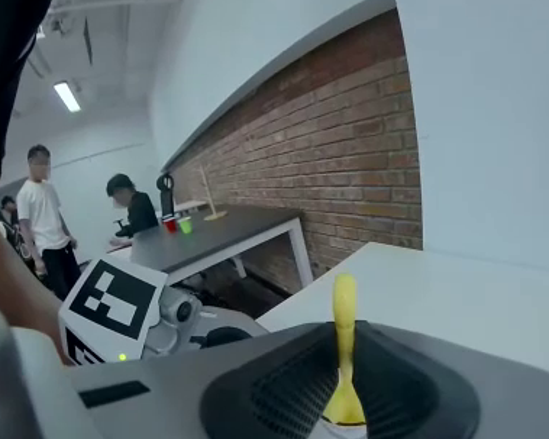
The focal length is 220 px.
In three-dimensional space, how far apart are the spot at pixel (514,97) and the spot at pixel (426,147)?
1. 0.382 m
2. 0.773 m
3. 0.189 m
3. 0.189 m
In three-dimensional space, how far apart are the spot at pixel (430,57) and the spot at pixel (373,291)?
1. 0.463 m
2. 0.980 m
1. 0.463 m
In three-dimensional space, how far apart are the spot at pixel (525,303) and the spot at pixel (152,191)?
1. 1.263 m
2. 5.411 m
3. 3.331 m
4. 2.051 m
2. 5.411 m
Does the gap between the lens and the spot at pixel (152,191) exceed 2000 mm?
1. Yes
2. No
1. Yes
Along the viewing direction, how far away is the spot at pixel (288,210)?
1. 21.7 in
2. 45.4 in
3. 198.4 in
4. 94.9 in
2. 45.4 in
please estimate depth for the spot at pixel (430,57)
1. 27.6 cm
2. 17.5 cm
1. 27.6 cm
